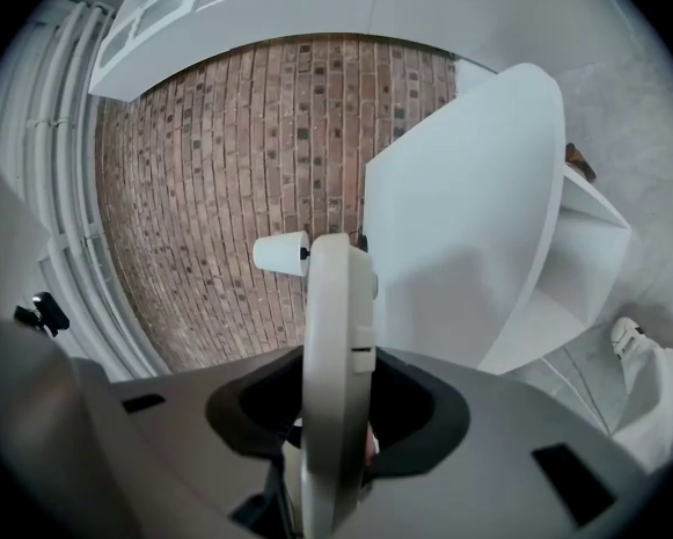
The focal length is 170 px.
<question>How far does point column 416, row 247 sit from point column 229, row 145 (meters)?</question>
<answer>0.750 m</answer>
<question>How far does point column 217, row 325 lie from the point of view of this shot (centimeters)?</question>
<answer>89.4 cm</answer>
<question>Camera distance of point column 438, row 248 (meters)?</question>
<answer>0.161 m</answer>
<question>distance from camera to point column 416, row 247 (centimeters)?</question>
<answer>21.2 cm</answer>
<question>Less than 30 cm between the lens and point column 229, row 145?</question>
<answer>no</answer>
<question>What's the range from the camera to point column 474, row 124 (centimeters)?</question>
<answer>8.5 cm</answer>
